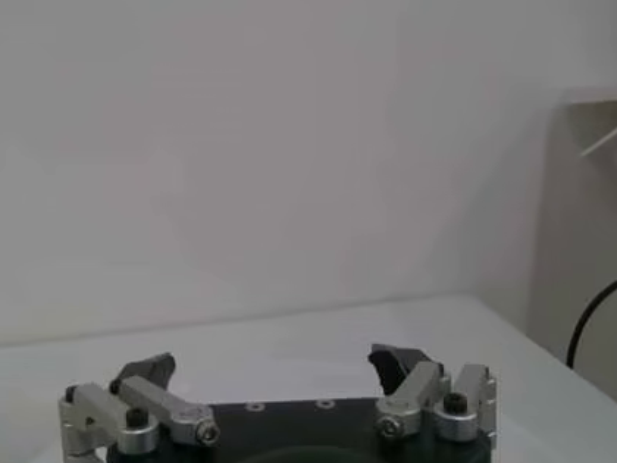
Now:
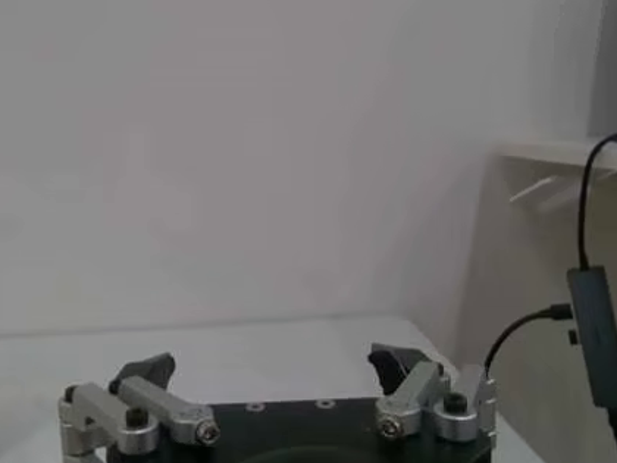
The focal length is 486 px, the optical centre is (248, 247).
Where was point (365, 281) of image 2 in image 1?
[421, 258]
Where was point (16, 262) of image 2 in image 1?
[48, 261]
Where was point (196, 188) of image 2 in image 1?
[230, 168]
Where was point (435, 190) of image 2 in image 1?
[495, 150]
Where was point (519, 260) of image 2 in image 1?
[597, 223]
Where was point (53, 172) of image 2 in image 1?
[79, 163]
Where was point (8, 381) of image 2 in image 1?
[44, 384]
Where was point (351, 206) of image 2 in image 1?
[401, 175]
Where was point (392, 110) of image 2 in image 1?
[441, 65]
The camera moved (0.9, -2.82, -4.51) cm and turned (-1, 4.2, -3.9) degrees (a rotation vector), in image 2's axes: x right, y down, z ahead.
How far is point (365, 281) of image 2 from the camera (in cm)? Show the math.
Same point in image 1: (421, 258)
Lens distortion: small
Without the rotation = (421, 258) rotated by (1, -4.2, 3.9) degrees = (381, 260)
Shift in y = 260 − 281 = -21 px
Pixels from centre = 260 − 247 = 13 px
Depth = (focal length × move down − pixels from centre × move ahead) / shift = (486 × (-2.82) − 13 × (-4.51)) / (-21) = (-1370.52 − (-58.63)) / (-21) = -1311.89 / (-21) = 62.5 cm
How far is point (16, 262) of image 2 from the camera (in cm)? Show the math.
Same point in image 1: (48, 261)
Lens distortion: small
Without the rotation = (48, 261) rotated by (1, -4.2, 3.9) degrees = (5, 238)
Shift in y = 238 − 262 = -24 px
Pixels from centre = 238 − 247 = -9 px
Depth = (focal length × move down − pixels from centre × move ahead) / shift = (486 × (-2.82) − (-9) × (-4.51)) / (-24) = (-1370.52 − 40.59) / (-24) = -1411.11 / (-24) = 58.8 cm
